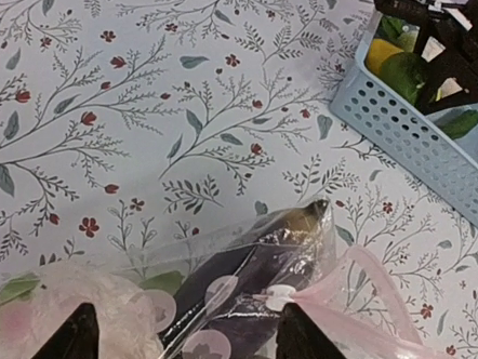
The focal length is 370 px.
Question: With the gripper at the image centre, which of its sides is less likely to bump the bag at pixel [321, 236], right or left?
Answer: left

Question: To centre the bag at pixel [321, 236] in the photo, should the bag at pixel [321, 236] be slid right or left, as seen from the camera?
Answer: left

